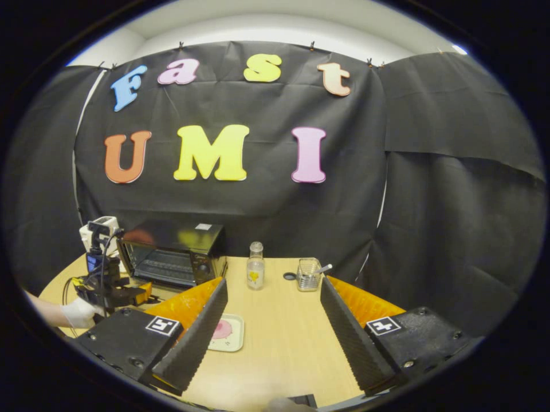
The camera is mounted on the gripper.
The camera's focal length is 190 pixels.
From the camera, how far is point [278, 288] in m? 0.554 m
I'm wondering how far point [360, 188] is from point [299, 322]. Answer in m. 0.725 m
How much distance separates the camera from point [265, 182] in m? 0.807 m
